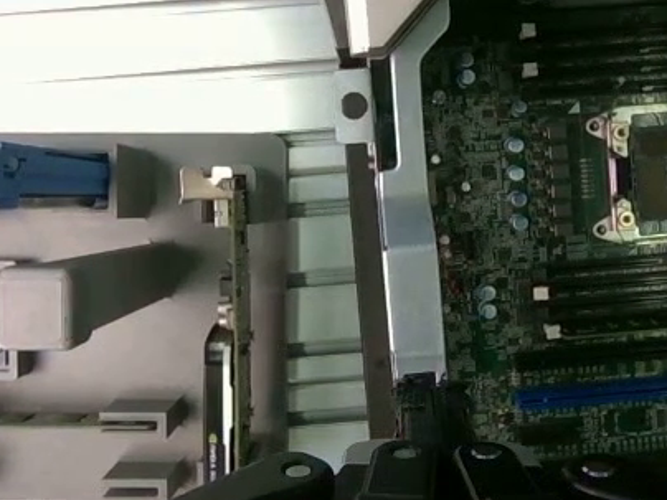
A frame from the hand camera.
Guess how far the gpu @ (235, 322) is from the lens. 29.6 cm
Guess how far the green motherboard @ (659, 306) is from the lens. 33.9 cm
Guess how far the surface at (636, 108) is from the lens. 33.2 cm
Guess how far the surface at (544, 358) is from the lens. 34.6 cm
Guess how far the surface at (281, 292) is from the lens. 37.2 cm
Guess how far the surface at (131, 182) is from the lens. 35.0 cm
